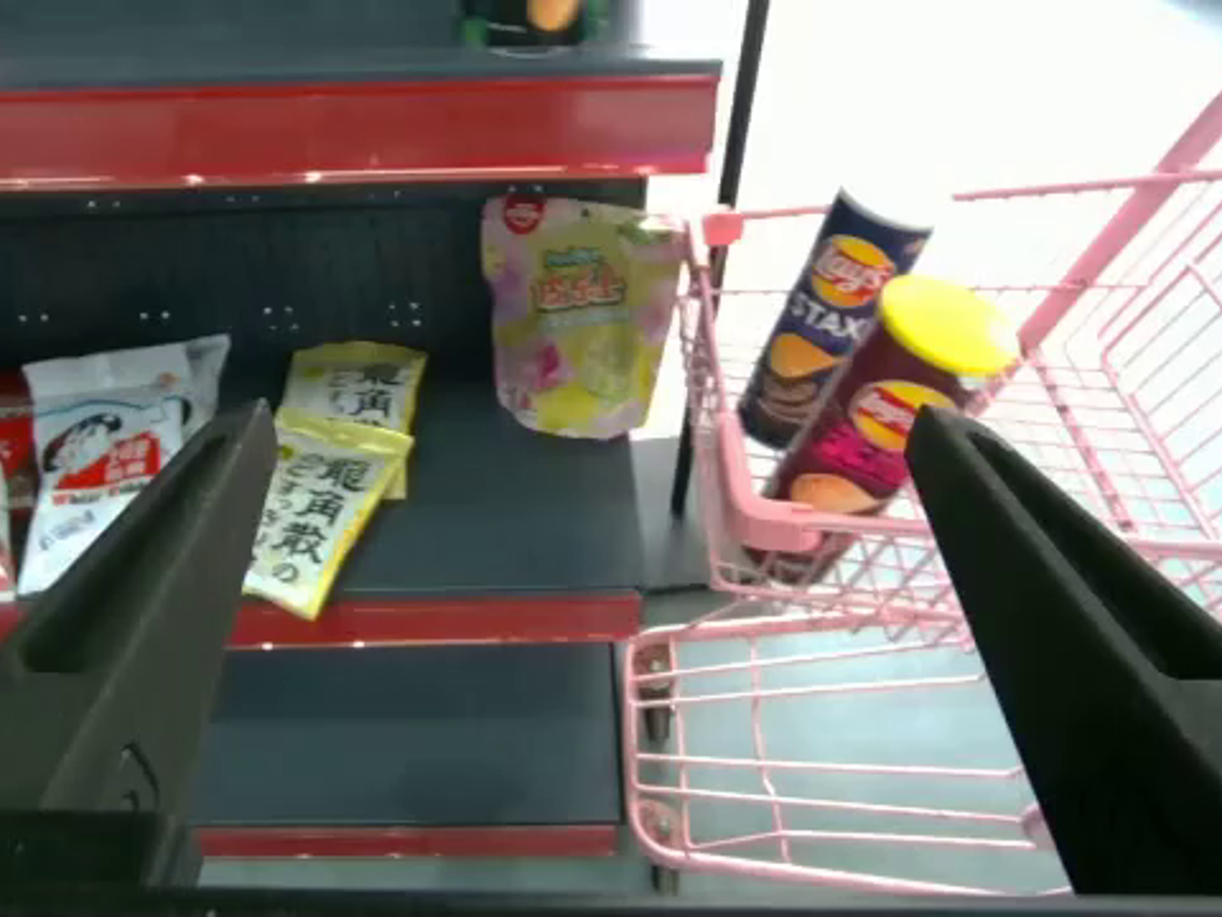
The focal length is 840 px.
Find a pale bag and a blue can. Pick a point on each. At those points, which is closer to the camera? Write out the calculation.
Pale bag: pixel (579, 319), depth ~ 71.3 cm
Blue can: pixel (833, 294), depth ~ 53.2 cm
Compare the depths: 53.2 < 71.3
Answer: blue can
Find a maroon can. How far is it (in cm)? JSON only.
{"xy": [871, 408], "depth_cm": 44.4}
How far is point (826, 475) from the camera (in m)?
0.484
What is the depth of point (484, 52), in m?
0.353
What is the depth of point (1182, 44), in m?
2.712
